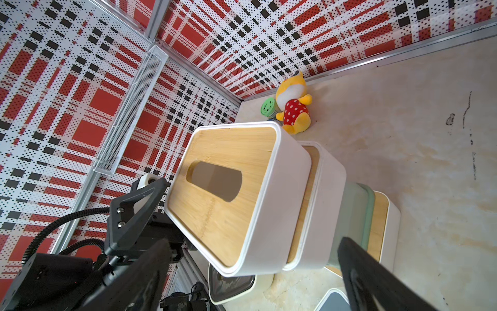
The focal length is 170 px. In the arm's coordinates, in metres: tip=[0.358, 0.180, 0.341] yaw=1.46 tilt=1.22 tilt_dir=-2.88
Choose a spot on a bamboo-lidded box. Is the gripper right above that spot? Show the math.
Bamboo-lidded box: at (235, 195)
Going straight down, the gripper lands at: (391, 274)
Gap right in the image ≈ -0.045 m
Gap up in the image ≈ 0.050 m
Image right, in the arm's axes = (cos(yaw), sin(yaw)) = (cos(1.46), sin(1.46)) = (0.111, 0.994)
Image up, in the arm's axes = (-sin(yaw), cos(yaw)) = (-0.994, 0.111)
Move = gap right · image right + gap up · image up = -0.045 · (0.111, 0.994) + 0.050 · (-0.994, 0.111) = (-0.055, -0.039) m
Goal = tip + move = (0.358, 0.180) + (-0.055, -0.039) = (0.303, 0.141) m
Length of the move = √((-0.055)² + (-0.039)²) = 0.067 m
Lined up (within 0.02 m)? 0.067 ≥ 0.02, so no
